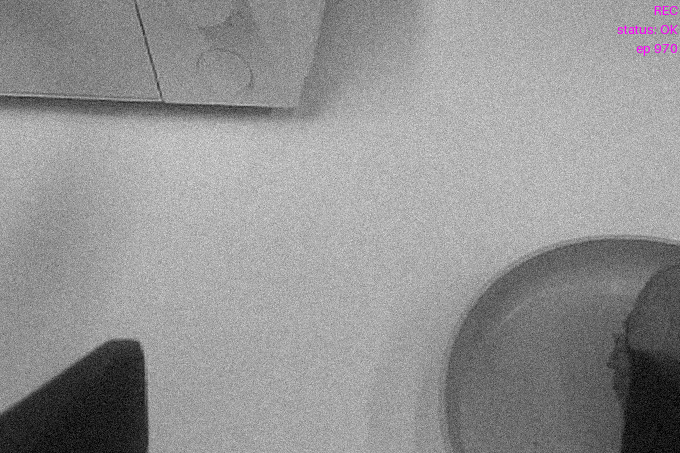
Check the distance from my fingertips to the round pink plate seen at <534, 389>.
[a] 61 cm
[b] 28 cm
b
